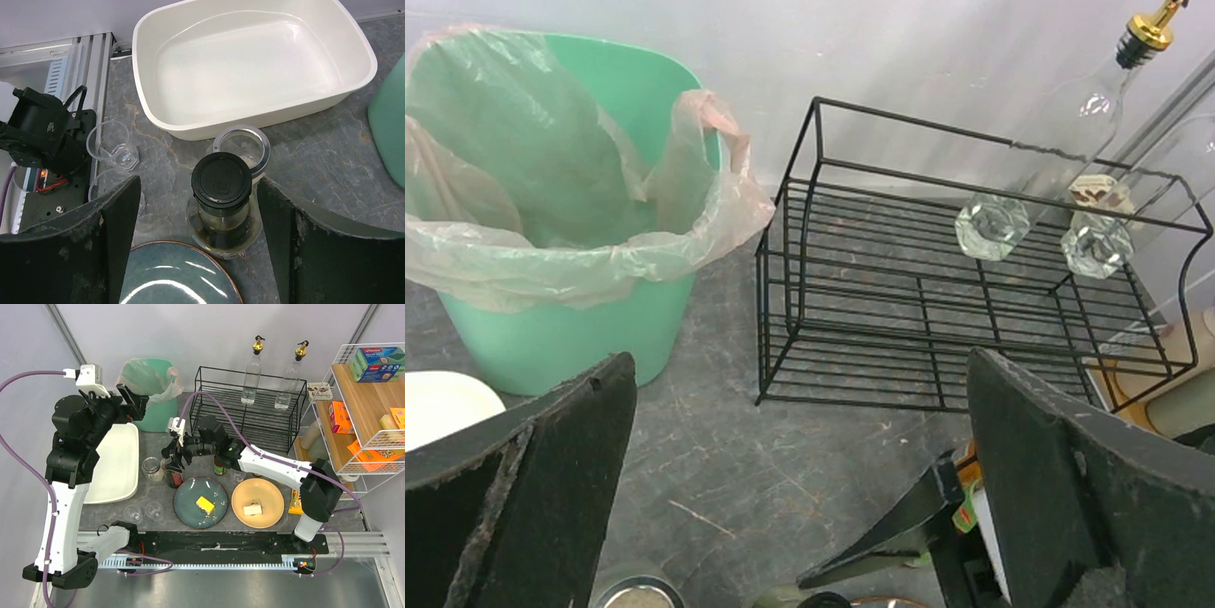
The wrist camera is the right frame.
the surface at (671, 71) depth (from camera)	48 cm.
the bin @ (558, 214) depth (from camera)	57 cm.
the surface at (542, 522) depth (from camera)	10 cm.
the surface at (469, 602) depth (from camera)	8 cm.
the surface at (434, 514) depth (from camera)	7 cm.
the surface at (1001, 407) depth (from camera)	12 cm.
